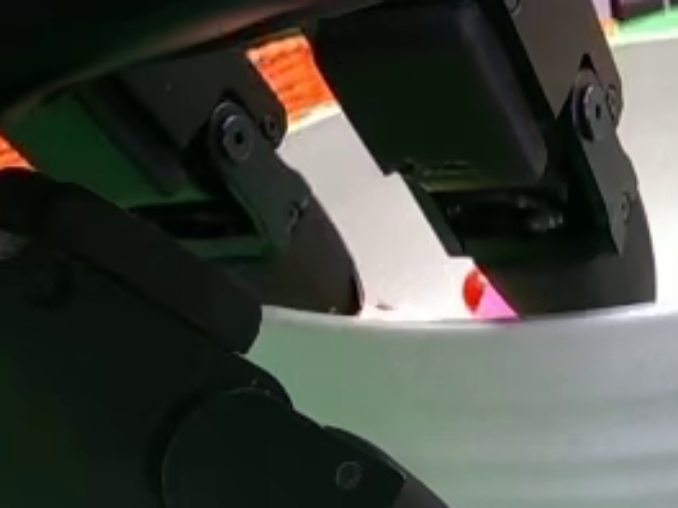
What's the depth to pixel [391, 214]? (in metres) Roughly is fine. -> ~0.32 m
What's the distance between pixel [674, 370] and pixel [502, 60]? (in metres) Roughly is fine. -> ~0.05 m
Give me the depth of pixel [558, 355]. (in metres) Roughly is fine. -> ~0.15 m
How far does pixel [674, 370] lie from the point of view of this shot? (in metres) Roughly is fine. -> ~0.15 m
Is pixel [627, 486] nearer to the point the photo was taken from than pixel [152, 470]? -> no
Tell me the distance from the viewpoint to pixel [502, 60]. (in metres) Roughly is fine. -> ~0.14 m
Camera distance of pixel [491, 32]? (in metres) Roughly is fine. -> ~0.13 m
